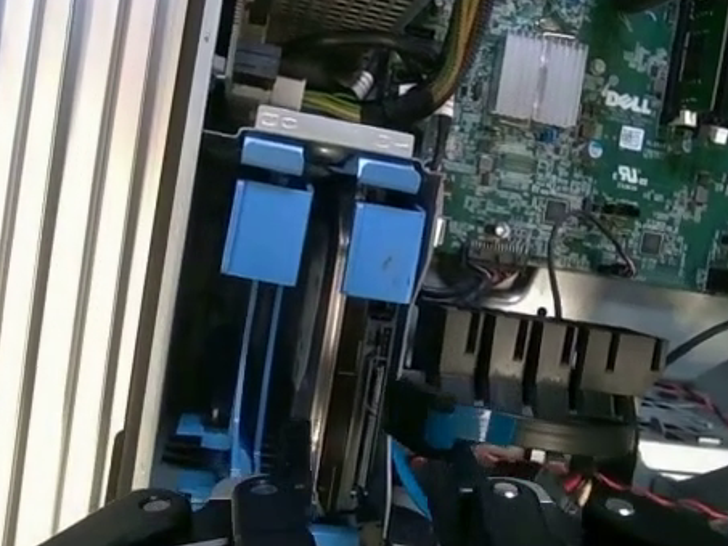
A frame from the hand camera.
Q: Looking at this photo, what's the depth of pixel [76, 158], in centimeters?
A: 30.9 centimeters
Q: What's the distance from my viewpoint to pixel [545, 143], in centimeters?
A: 33.3 centimeters
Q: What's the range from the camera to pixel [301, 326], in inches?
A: 8.0 inches
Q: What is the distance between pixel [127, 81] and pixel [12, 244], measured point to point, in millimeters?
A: 102 millimeters
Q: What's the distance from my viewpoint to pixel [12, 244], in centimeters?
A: 30.7 centimeters
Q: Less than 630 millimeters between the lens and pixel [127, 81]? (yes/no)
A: yes
